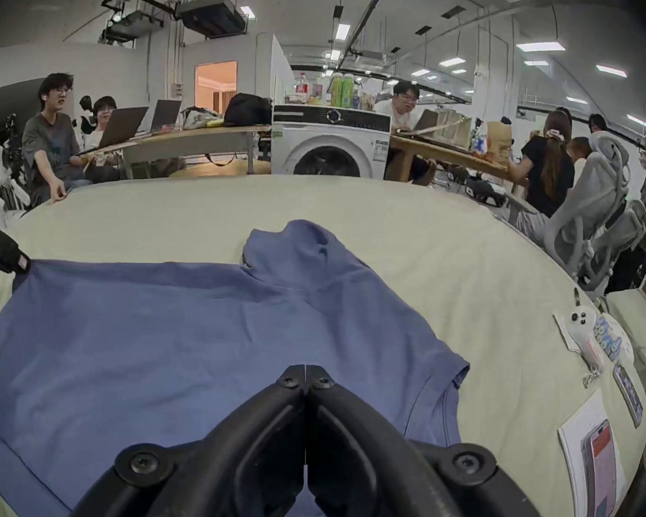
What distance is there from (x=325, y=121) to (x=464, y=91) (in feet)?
25.567

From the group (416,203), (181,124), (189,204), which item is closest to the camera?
(189,204)

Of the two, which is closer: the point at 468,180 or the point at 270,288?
the point at 270,288

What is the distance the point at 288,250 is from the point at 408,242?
0.763 ft

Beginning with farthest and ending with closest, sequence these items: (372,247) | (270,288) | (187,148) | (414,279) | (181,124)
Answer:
(181,124) > (187,148) > (372,247) > (414,279) > (270,288)

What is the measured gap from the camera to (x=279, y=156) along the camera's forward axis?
1073 millimetres

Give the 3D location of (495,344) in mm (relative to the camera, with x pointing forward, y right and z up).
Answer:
(224, 212, -101)

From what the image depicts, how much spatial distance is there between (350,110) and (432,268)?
0.949 metres

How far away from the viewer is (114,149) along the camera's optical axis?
2.281 ft

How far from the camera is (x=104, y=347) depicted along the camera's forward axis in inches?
6.00

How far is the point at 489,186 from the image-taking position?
3089 millimetres

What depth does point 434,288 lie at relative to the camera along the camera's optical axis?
305 mm

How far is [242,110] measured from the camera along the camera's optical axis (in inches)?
34.80

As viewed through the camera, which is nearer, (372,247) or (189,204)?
(372,247)

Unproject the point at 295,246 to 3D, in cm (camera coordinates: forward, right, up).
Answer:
(31.1, -3.7, 1.5)

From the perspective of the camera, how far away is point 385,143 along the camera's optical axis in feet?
3.477

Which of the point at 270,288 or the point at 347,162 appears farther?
the point at 347,162

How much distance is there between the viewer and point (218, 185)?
65.9 cm

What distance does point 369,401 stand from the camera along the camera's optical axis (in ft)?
0.534

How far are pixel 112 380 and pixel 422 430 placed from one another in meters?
0.269

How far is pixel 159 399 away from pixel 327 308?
18.3cm

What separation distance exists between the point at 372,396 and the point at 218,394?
0.411ft

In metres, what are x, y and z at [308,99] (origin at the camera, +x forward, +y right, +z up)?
(1.100, -0.065, 0.875)
